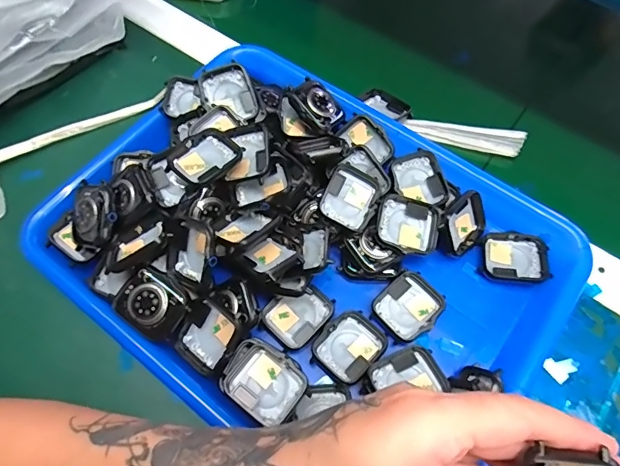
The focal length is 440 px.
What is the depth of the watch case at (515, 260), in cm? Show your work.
Opposite edges: (482, 256), (547, 256)
Real span: about 4.7 cm
Span in the image = 547 - 482 = 65 px
Depth = focal length * real span / span in the image = 440 * 4.7 / 65 = 31.8 cm
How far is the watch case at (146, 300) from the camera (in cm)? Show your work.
Opposite edges: (127, 281), (179, 324)
Real span: about 4.2 cm
Span in the image = sqrt((179 - 127)^2 + (324 - 281)^2) = 67 px
Depth = focal length * real span / span in the image = 440 * 4.2 / 67 = 27.6 cm
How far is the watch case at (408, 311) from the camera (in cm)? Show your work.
Opposite edges: (387, 285), (431, 329)
Real span: about 4.2 cm
Span in the image = sqrt((431 - 387)^2 + (329 - 285)^2) = 62 px
Depth = focal length * real span / span in the image = 440 * 4.2 / 62 = 29.8 cm
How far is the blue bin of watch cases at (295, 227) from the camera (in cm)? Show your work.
Opposite edges: (100, 151), (520, 390)
Real span: about 33.5 cm
Span in the image = sqrt((520 - 100)^2 + (390 - 151)^2) = 483 px
Depth = focal length * real span / span in the image = 440 * 33.5 / 483 = 30.5 cm
